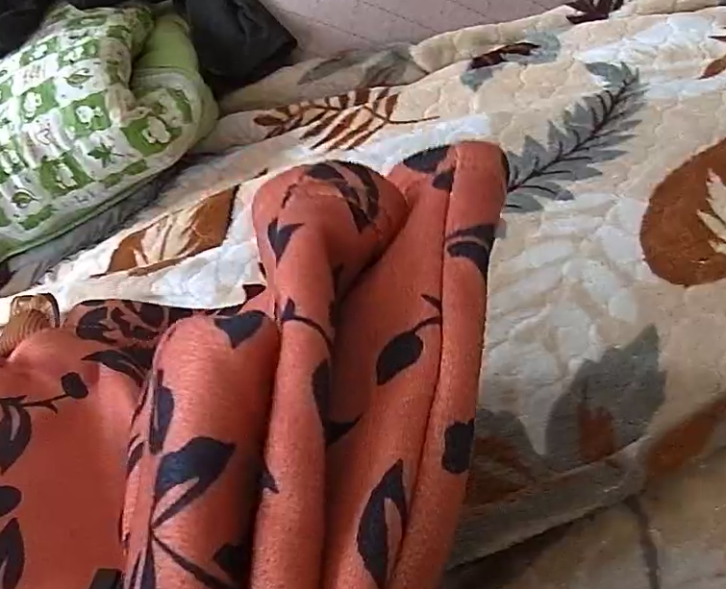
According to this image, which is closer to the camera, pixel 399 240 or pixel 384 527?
pixel 384 527

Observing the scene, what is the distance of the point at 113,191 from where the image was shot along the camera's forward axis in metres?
0.501

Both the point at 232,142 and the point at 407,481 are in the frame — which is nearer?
the point at 407,481

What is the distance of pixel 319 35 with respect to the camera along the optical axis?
1.697 feet

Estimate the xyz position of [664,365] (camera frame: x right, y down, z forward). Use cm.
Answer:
(12.4, 2.1, 21.7)

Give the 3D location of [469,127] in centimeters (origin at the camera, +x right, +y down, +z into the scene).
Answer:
(7.3, -11.2, 37.8)

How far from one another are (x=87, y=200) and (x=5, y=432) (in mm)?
378

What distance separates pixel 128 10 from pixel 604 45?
1.529 feet

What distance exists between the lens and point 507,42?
470 millimetres

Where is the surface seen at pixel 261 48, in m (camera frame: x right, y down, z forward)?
(-0.081, -0.232, 0.514)

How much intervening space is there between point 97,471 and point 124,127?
0.365 meters

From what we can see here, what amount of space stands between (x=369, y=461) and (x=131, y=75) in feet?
1.783

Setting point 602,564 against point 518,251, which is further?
point 518,251

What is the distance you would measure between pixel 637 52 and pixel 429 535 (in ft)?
1.364

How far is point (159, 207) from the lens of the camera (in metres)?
0.516

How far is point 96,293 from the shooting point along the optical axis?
41.1cm

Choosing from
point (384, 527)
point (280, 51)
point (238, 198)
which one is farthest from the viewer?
point (280, 51)

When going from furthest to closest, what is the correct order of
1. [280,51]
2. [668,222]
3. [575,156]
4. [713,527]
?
1. [280,51]
2. [575,156]
3. [668,222]
4. [713,527]

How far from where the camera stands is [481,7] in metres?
0.479

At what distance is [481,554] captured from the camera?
0.599ft

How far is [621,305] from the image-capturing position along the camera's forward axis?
248 millimetres

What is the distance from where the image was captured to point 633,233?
0.898 feet

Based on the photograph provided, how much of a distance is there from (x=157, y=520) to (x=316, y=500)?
26 millimetres
